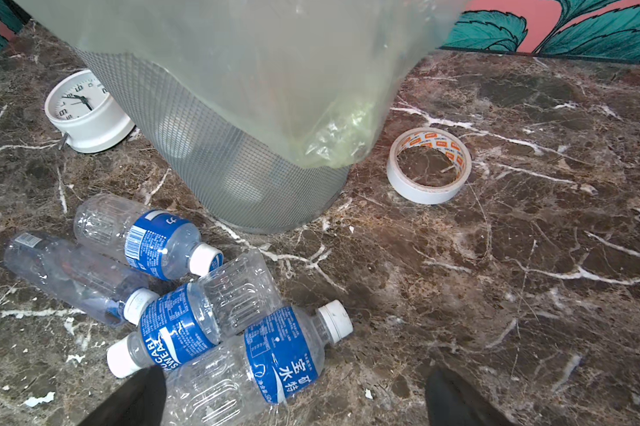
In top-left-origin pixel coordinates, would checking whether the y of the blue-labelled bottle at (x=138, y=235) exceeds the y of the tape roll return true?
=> Yes
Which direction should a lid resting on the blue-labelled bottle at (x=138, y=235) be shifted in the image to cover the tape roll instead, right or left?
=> Right
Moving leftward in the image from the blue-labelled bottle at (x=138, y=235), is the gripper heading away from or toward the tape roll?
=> Away from
